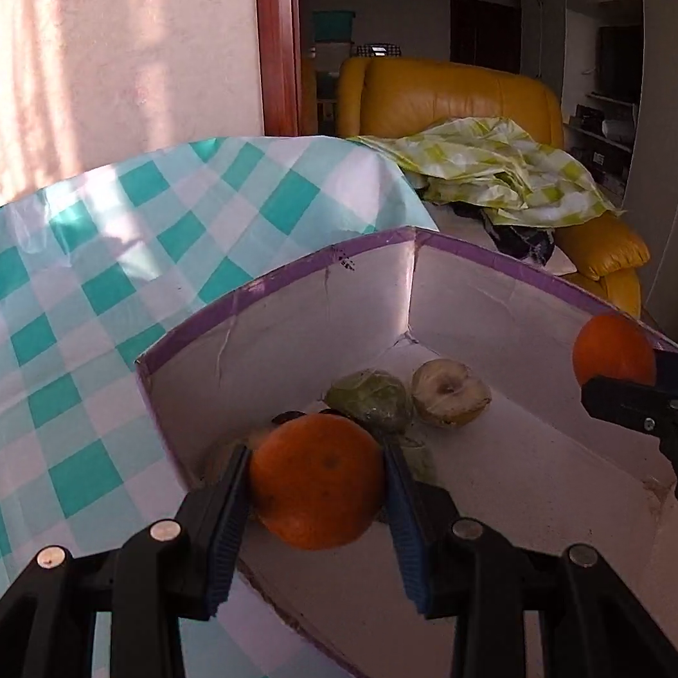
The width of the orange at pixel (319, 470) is 0.04 metres.
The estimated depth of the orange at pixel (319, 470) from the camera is 0.10 metres.
